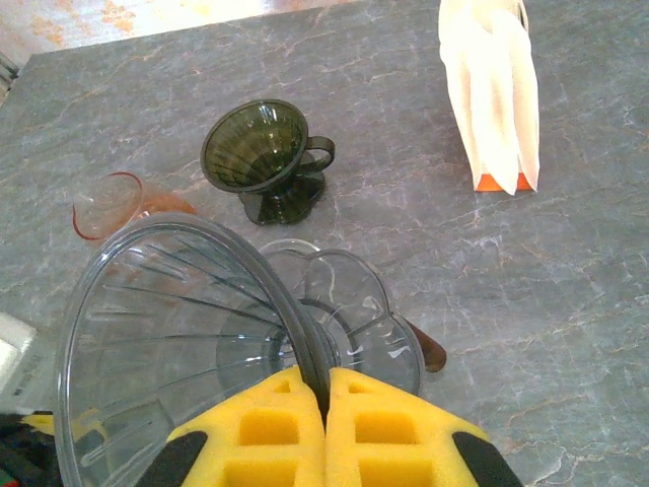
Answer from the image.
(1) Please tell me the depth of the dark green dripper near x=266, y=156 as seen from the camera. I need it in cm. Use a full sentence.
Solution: Looking through the camera, the dark green dripper near x=266, y=156 is about 40.9 centimeters away.
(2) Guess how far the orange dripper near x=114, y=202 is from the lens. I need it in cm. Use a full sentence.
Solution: The orange dripper near x=114, y=202 has a depth from the camera of 37.2 centimeters.
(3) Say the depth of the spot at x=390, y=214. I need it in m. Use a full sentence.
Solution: The spot at x=390, y=214 appears at a camera distance of 0.391 meters.
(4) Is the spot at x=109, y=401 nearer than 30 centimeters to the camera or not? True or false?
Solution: True.
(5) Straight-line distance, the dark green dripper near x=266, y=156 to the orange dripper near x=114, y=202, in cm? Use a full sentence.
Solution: From the dark green dripper near x=266, y=156 to the orange dripper near x=114, y=202 it is 15.2 centimeters.
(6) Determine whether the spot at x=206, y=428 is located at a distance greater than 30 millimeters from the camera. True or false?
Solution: True.
